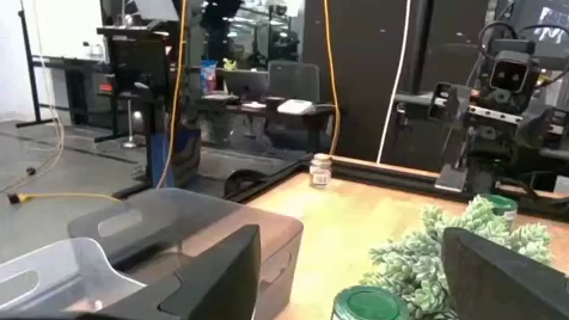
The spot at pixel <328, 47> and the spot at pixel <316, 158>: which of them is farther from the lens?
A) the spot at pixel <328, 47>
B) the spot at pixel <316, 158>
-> A
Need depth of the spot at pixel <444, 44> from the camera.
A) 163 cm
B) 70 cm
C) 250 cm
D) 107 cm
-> C
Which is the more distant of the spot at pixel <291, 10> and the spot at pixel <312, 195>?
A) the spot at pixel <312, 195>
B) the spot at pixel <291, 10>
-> B
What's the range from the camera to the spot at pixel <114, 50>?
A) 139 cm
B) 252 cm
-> B
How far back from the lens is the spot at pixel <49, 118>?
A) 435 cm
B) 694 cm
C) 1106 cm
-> A
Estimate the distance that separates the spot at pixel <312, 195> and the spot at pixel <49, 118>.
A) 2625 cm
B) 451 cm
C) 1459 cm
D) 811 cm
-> B
